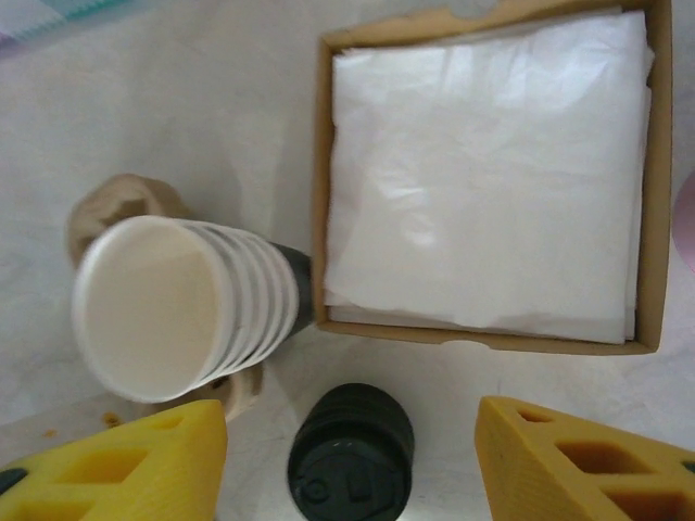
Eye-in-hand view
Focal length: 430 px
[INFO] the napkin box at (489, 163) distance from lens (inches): 12
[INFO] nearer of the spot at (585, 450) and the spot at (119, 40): spot at (585, 450)
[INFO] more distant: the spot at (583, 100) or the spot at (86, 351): spot at (583, 100)
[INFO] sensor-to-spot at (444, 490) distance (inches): 13
